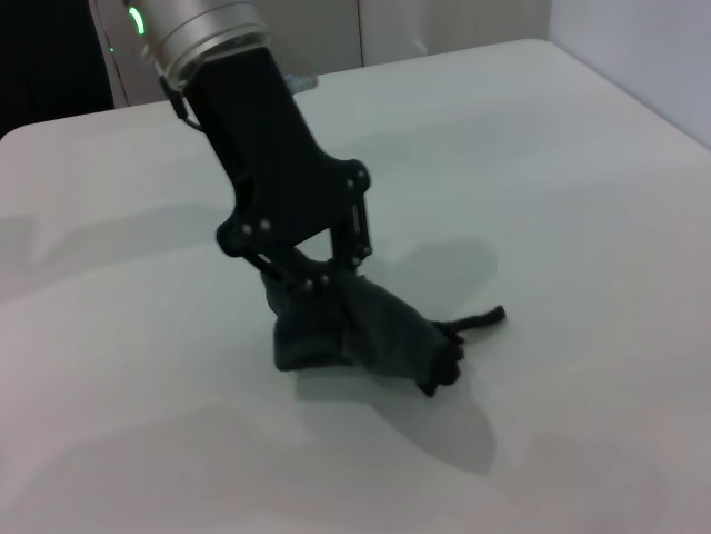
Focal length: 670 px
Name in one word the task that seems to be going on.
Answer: Grasping
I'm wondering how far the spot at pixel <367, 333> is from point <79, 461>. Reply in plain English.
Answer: The Euclidean distance from point <79, 461> to the spot at pixel <367, 333> measures 167 millimeters.
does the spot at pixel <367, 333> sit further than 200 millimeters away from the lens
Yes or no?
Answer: yes
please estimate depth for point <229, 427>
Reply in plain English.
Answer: The distance from the camera to point <229, 427> comes out to 367 millimeters.
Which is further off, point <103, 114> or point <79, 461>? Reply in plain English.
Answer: In terms of distance to the camera, between point <103, 114> and point <79, 461> the larger belongs to point <103, 114>.
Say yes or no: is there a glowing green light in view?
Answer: Yes, at the top left.
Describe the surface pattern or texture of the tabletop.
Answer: Plain, smooth and white
